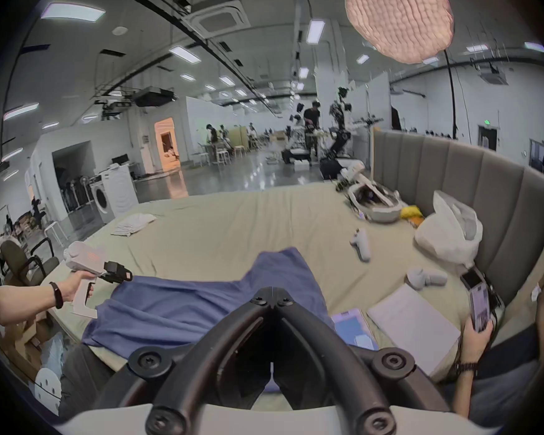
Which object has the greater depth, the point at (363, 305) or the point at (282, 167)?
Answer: the point at (282, 167)
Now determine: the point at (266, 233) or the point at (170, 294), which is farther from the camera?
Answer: the point at (266, 233)
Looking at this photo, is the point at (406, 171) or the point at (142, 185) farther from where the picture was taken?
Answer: the point at (142, 185)
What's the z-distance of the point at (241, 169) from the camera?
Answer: about 441.1 cm
